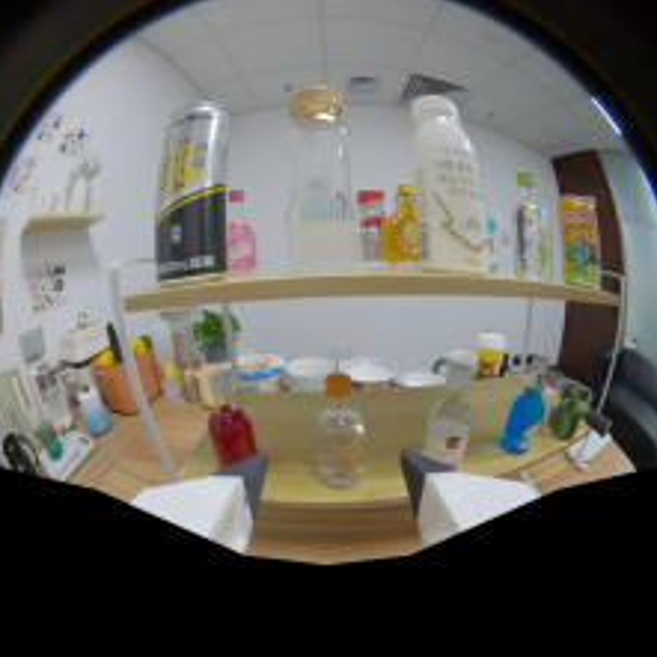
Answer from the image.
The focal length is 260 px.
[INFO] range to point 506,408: 11 in
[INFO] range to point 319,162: 5 in
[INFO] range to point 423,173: 6 in
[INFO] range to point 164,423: 20 in
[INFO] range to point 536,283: 5 in
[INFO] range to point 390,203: 71 in
